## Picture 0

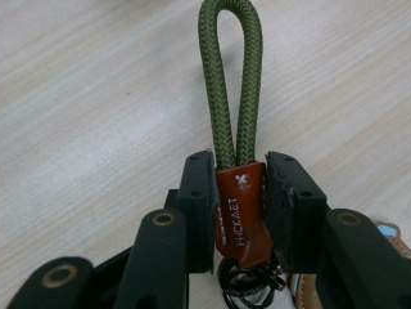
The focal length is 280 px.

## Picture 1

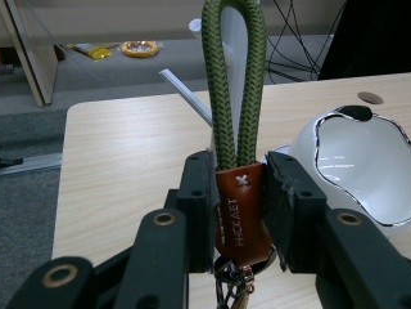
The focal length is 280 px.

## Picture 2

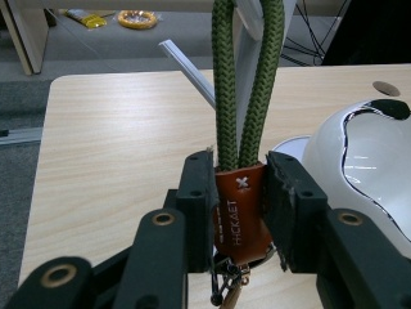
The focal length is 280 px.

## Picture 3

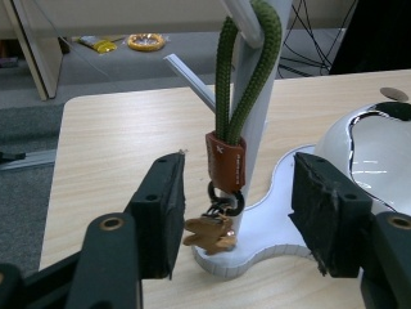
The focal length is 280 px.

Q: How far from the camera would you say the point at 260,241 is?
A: Roughly 24.1 cm from the viewpoint.
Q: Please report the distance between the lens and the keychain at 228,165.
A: 14.0 cm from the camera.
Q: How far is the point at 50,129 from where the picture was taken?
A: I'd estimate 132.1 cm.
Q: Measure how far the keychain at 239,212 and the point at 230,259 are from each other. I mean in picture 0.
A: That's roughly 1.7 cm.
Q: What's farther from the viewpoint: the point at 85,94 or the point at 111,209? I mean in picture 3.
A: My answer is the point at 85,94.
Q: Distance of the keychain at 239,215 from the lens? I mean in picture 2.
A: Its depth is about 9.4 cm.
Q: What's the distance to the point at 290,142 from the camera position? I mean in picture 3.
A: The depth is 36.9 cm.
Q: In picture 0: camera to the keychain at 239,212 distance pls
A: About 9.3 cm from the camera.
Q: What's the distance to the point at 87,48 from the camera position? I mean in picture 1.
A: 203.9 cm, roughly.
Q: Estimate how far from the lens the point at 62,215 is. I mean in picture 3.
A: 26.6 cm or so.
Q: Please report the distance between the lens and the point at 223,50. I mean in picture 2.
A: Maybe 9.1 cm.
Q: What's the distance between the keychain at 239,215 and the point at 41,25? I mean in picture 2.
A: About 192.1 cm, straight-line.
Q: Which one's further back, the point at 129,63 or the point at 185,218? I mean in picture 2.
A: the point at 129,63
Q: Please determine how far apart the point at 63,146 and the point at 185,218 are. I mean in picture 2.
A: Approximately 27.9 cm.
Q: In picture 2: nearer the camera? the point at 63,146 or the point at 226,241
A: Should be the point at 226,241.
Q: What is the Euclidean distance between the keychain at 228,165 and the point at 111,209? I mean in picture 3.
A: Roughly 17.7 cm in a straight line.
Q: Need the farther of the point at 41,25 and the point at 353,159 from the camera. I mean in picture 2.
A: The more distant is the point at 41,25.
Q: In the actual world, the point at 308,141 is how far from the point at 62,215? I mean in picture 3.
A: Best guess: 30.6 cm.
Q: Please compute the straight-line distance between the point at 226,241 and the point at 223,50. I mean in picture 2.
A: That's roughly 6.4 cm.
